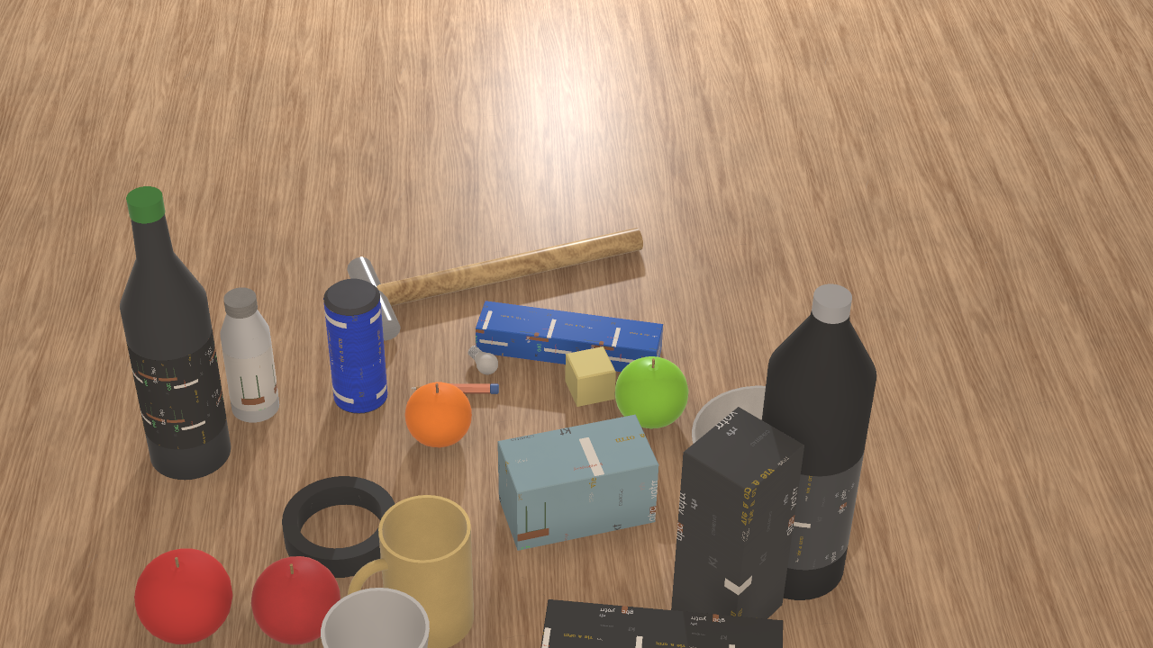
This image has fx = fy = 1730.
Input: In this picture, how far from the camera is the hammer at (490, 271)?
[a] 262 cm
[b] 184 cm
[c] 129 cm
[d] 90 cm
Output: [b] 184 cm
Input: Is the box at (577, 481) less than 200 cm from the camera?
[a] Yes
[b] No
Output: [a] Yes
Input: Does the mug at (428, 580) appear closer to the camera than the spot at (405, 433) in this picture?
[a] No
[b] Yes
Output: [b] Yes
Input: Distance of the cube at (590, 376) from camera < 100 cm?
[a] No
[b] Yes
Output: [a] No
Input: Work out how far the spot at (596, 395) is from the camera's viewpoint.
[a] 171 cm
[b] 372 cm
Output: [a] 171 cm
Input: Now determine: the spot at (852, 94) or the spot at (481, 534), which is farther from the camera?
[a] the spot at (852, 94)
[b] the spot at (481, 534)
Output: [a] the spot at (852, 94)
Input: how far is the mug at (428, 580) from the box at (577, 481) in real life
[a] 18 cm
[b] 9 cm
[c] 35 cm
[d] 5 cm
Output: [a] 18 cm
